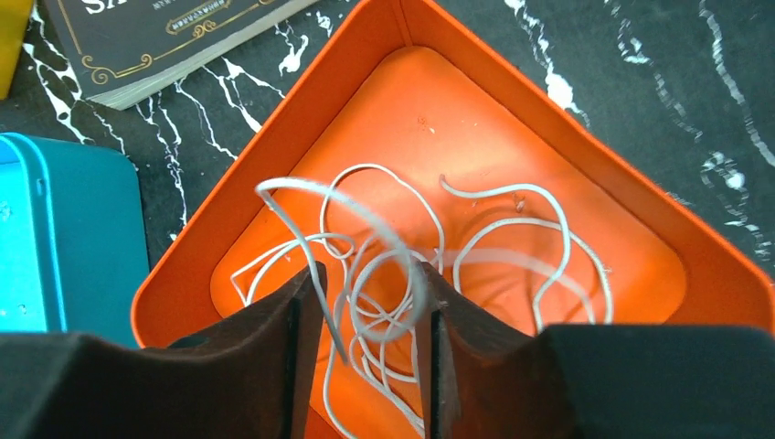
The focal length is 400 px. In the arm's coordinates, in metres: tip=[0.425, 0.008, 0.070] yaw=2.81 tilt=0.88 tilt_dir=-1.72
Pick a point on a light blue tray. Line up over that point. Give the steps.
Light blue tray: at (73, 253)
Spot straight below the gripper: (393, 256)
Error right in the image ≈ -0.147 m
Error up in the image ≈ 0.004 m
Image right, in the arm's axes = (cos(yaw), sin(yaw)) = (cos(2.81), sin(2.81)) = (-0.946, 0.326)
Image up, in the arm's axes = (-sin(yaw), cos(yaw)) = (-0.326, -0.946)
Move = error right * image right + error up * image up = -0.147 * (-0.946, 0.326) + 0.004 * (-0.326, -0.946) = (0.138, -0.052) m
Goal = tip + move = (0.425, 0.008) + (0.138, -0.052) = (0.563, -0.044) m
Length of the move = sqrt(0.138^2 + (-0.052)^2) = 0.147 m
Lined up already (within 0.02 m)? 0.147 >= 0.02, so no
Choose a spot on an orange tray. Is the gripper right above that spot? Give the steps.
Orange tray: at (410, 101)
Spot straight below the gripper: (393, 256)
Error right in the image ≈ 0.009 m
Error up in the image ≈ 0.077 m
Image right, in the arm's axes = (cos(yaw), sin(yaw)) = (cos(2.81), sin(2.81)) = (-0.946, 0.326)
Image up, in the arm's axes = (-sin(yaw), cos(yaw)) = (-0.326, -0.946)
Move = error right * image right + error up * image up = 0.009 * (-0.946, 0.326) + 0.077 * (-0.326, -0.946) = (-0.034, -0.070) m
Goal = tip + move = (0.425, 0.008) + (-0.034, -0.070) = (0.391, -0.062) m
Length of the move = sqrt((-0.034)^2 + (-0.070)^2) = 0.078 m
Lined up (within 0.02 m)? 0.078 >= 0.02, so no
